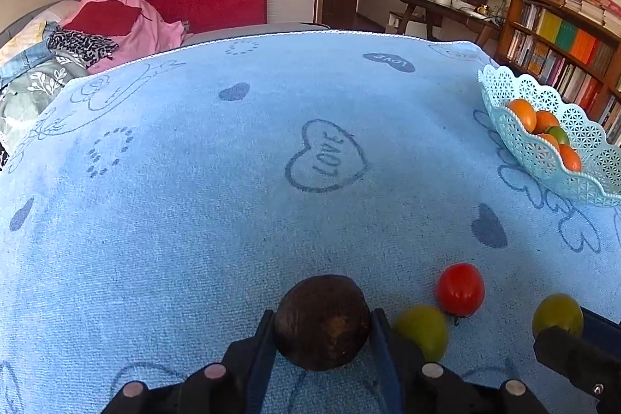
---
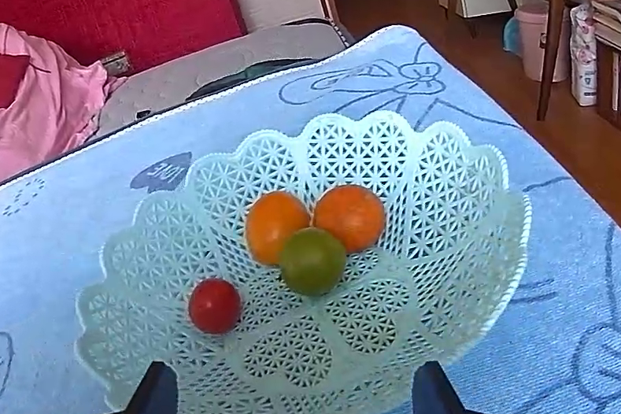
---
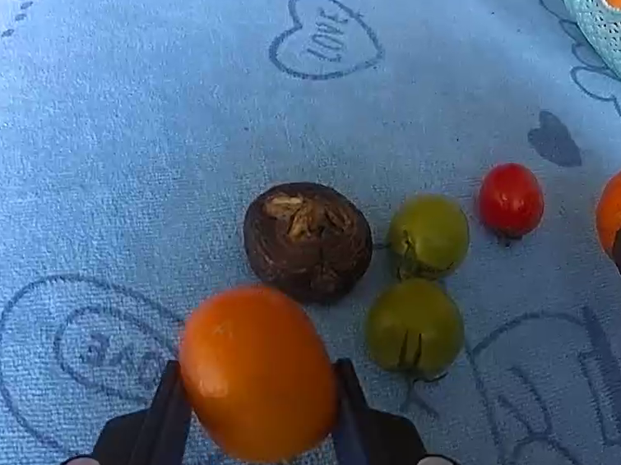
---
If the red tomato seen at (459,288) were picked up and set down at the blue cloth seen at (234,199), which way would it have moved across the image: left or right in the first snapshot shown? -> Left
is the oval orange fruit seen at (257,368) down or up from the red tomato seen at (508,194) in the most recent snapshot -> Down
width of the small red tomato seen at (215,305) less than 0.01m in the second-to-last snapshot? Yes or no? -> No
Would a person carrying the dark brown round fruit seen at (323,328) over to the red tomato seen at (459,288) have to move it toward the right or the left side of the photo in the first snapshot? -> Right
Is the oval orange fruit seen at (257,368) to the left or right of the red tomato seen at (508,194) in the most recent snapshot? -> Left
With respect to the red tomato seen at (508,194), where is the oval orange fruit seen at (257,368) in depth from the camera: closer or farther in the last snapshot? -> Closer
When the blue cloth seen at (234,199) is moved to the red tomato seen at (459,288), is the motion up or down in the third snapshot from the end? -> Down
